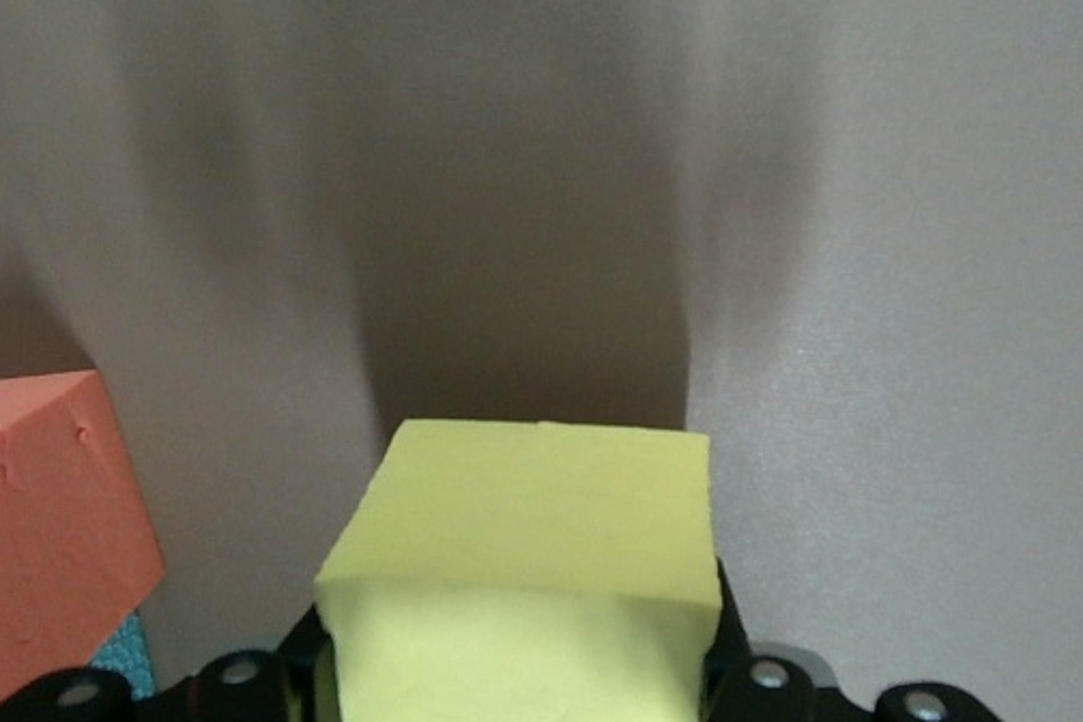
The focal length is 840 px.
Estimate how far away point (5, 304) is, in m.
0.200
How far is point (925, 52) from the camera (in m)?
0.165
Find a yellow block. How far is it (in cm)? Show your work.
Position in the image: (521, 576)
Edge pixels: (323, 617), (716, 617)
Span in pixels = 716 - 323 = 393 px
Physical span ≈ 5.9 cm
Distance from the camera = focal length * physical span / span in pixels = 840 * 5.9 / 393 = 12.6 cm
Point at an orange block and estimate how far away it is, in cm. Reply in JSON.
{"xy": [24, 540], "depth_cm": 17.5}
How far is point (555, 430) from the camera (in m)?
0.171
